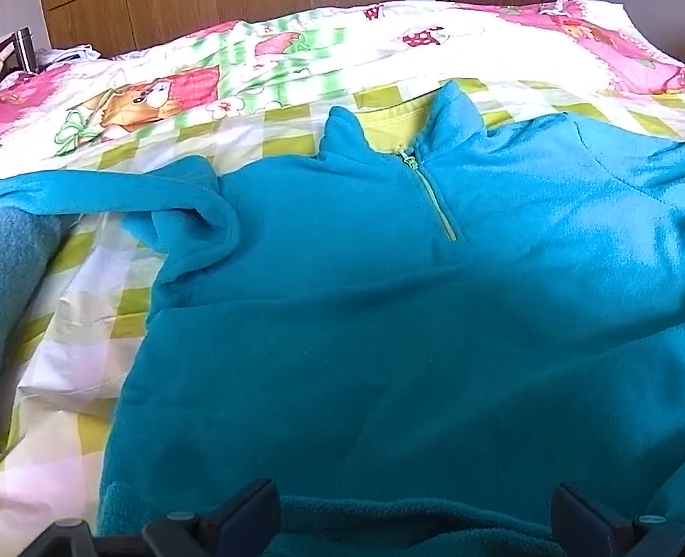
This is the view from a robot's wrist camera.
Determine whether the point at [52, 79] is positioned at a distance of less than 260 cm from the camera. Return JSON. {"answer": true}
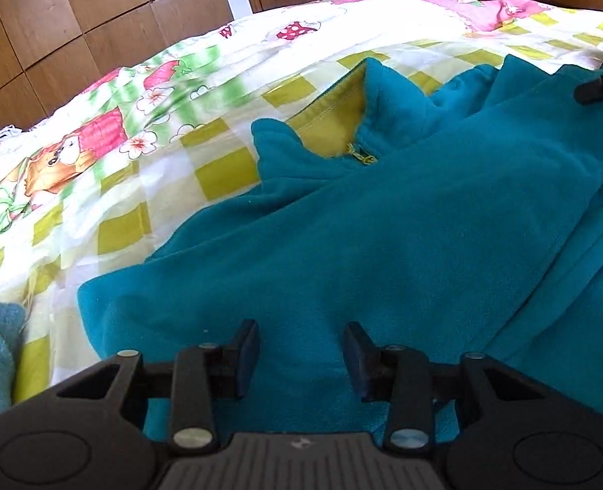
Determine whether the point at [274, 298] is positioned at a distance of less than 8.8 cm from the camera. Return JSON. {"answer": false}
